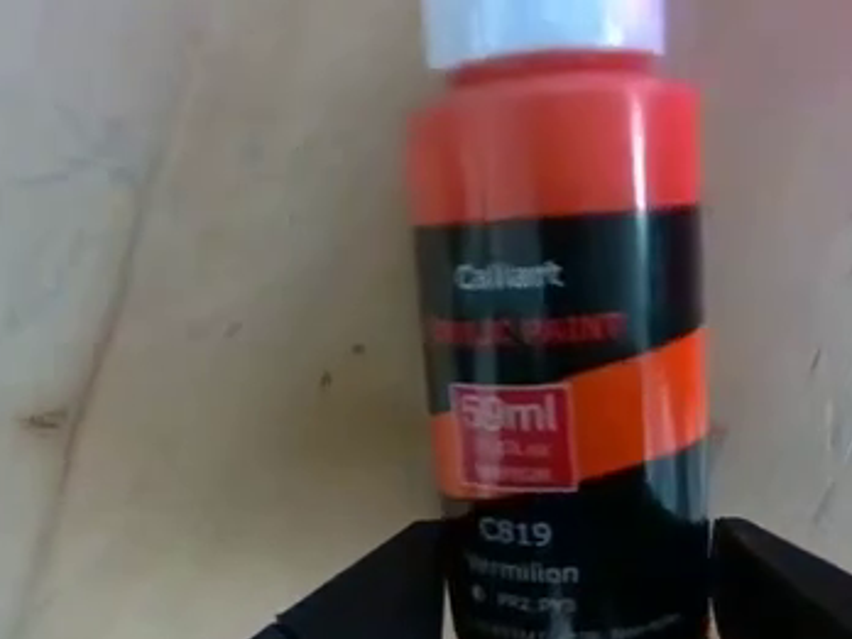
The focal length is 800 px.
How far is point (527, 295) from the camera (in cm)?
8.0
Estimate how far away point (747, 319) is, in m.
0.116
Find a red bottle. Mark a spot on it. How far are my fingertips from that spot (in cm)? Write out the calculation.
Where the fingertips would meet: at (596, 562), depth ~ 10.9 cm
Red bottle: at (554, 145), depth ~ 7.7 cm
Ahead = object depth - fingertip depth = 7.7 - 10.9 = -3.2 cm
Right of the fingertips ~ -0.7 cm
Down from the fingertips ~ -4.6 cm
Total distance = sqrt(ahead**2 + right**2 + down**2) = sqrt((-3.2)**2 + (-0.7)**2 + (-4.6)**2) = 5.6 cm
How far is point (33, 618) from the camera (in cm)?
11.6
